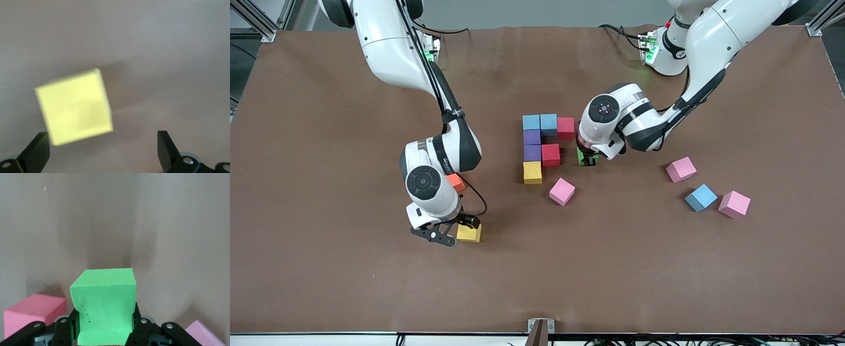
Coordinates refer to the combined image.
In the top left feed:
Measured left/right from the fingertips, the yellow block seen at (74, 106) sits 2.9 centimeters to the left.
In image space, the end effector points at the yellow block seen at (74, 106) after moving up.
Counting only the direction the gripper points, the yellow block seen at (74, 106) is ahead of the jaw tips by 1.9 centimeters.
